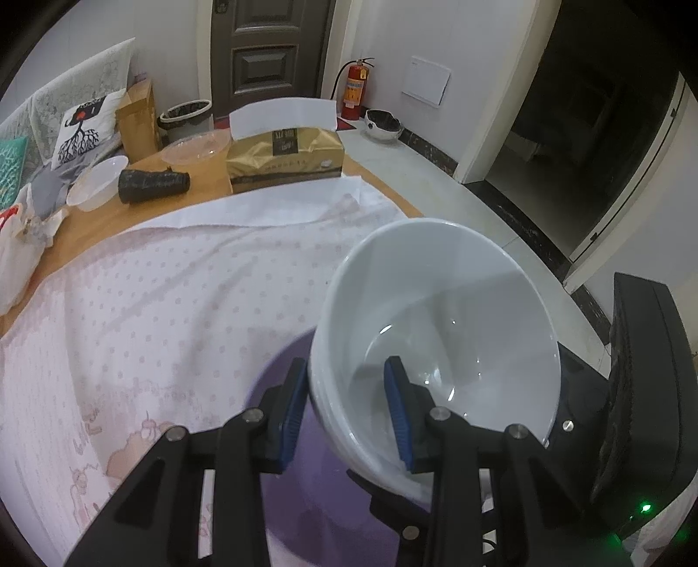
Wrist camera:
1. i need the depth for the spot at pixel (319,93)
1713 mm
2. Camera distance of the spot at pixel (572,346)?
876 mm
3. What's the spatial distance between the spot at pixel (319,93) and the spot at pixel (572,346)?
2401 mm
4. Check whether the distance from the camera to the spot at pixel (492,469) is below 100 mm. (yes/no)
Yes
